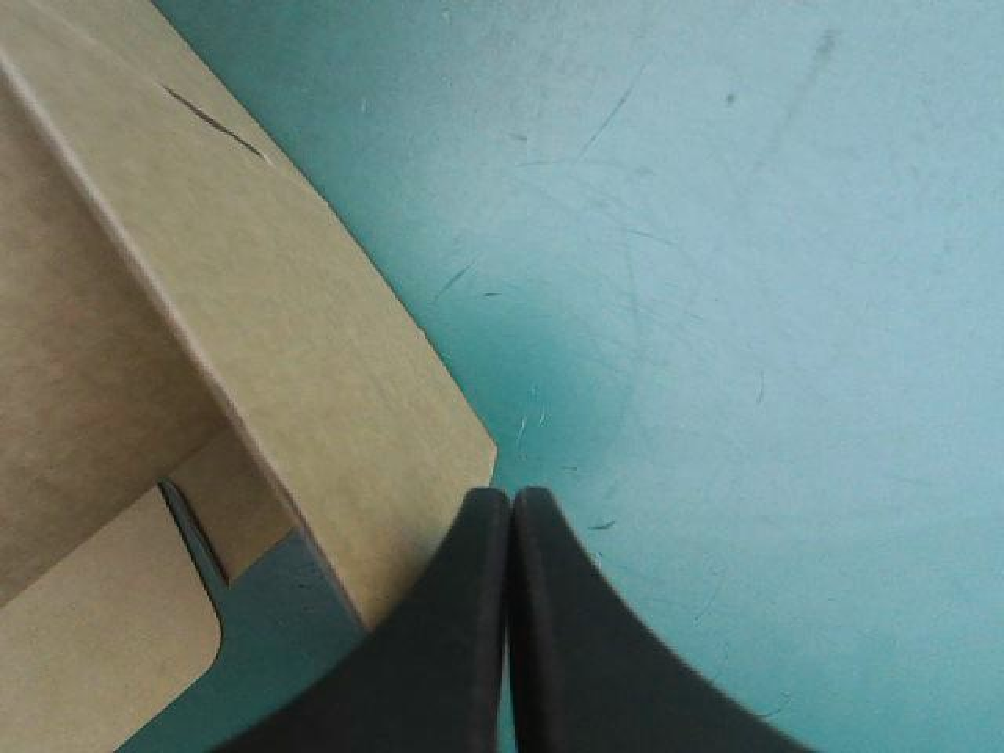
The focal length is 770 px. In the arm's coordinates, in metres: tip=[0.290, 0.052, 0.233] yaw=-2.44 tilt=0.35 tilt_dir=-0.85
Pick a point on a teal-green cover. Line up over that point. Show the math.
Teal-green cover: at (753, 236)
Where the gripper would land: (505, 426)
Offset right in the image ≈ 0.084 m
Offset up in the image ≈ 0.067 m
Image right, in the arm's axes = (cos(yaw), sin(yaw)) = (cos(-2.44), sin(-2.44)) = (-0.764, -0.645)
Image up, in the arm's axes = (-sin(yaw), cos(yaw)) = (0.645, -0.764)
Move = offset right × image right + offset up × image up = 0.084 × (-0.764, -0.645) + 0.067 × (0.645, -0.764) = (-0.021, -0.105) m
New position = tip + move = (0.290, 0.052) + (-0.021, -0.105) = (0.269, -0.053) m
Distance to move = √((-0.021)² + (-0.105)²) = 0.107 m
Already lined up (within 0.02 m)? 0.107 ≥ 0.02, so no
